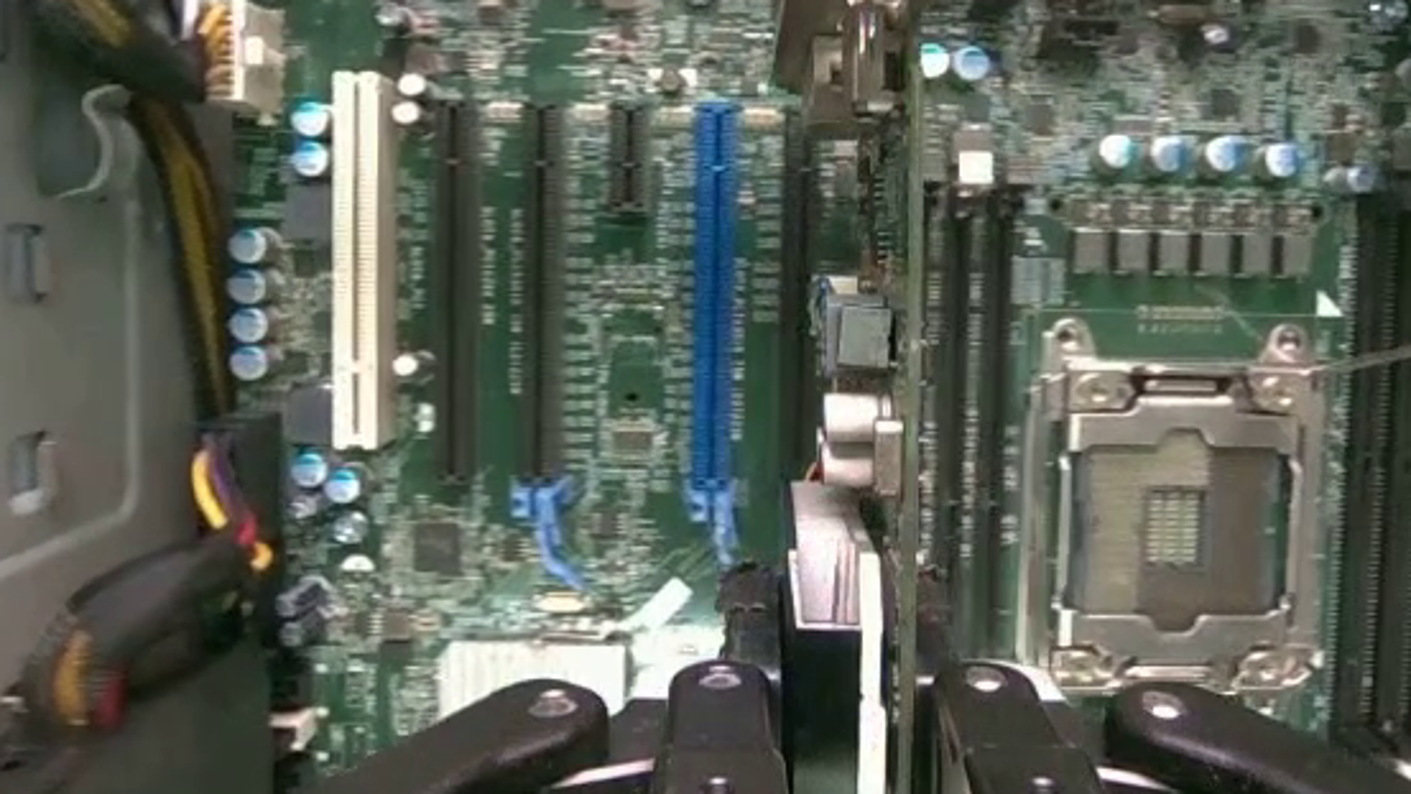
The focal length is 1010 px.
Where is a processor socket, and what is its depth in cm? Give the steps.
Location: (1187, 542)
Endpoints: (1055, 508), (1317, 508)
Size in pixels = 1317 - 1055 = 262 px
Real size ≈ 6.8 cm
Distance from the camera = focal length · real size / size in pixels = 1010 · 6.8 / 262 = 26.2 cm
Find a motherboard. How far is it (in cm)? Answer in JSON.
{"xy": [562, 274], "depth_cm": 24.1}
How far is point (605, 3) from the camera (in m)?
0.238
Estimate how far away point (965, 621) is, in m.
0.247
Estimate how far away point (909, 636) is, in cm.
11.7
